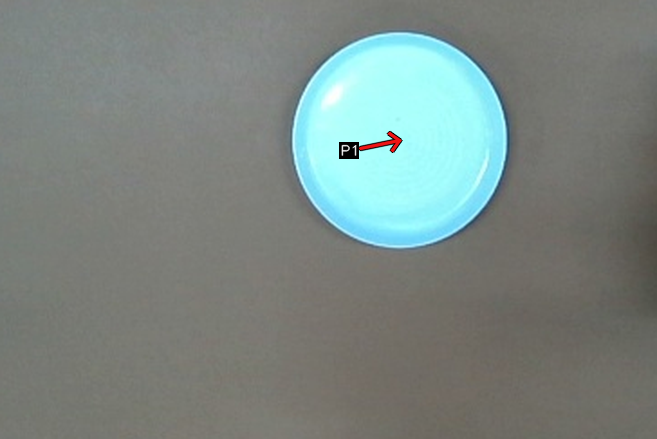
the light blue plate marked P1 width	18.7 cm
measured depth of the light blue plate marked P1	61.7 cm
